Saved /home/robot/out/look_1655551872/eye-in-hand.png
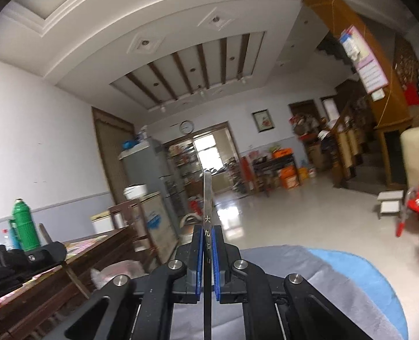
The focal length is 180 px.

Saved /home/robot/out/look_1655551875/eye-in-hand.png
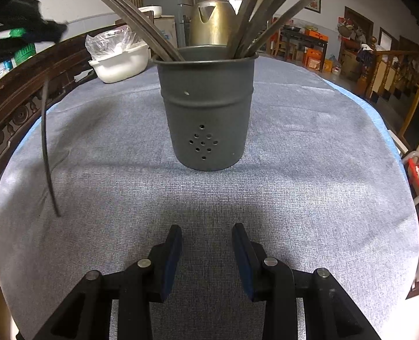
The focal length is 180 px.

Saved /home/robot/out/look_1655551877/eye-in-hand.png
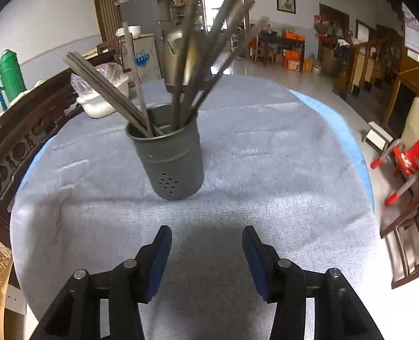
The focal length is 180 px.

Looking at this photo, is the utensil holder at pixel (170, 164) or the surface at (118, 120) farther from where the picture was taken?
the surface at (118, 120)
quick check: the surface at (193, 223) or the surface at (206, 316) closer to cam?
the surface at (206, 316)
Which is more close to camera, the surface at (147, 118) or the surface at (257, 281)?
the surface at (257, 281)
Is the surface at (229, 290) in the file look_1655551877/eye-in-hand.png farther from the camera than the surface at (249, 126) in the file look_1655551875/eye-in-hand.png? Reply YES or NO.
NO
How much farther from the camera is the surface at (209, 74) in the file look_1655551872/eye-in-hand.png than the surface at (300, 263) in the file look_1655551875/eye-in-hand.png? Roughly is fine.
3.4 meters
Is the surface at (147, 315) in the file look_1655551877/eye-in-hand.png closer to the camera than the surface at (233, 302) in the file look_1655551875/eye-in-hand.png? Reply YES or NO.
NO
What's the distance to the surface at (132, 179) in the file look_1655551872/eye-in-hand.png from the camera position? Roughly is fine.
about 2.9 meters
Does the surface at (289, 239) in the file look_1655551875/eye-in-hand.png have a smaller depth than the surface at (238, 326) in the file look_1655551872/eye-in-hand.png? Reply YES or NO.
YES
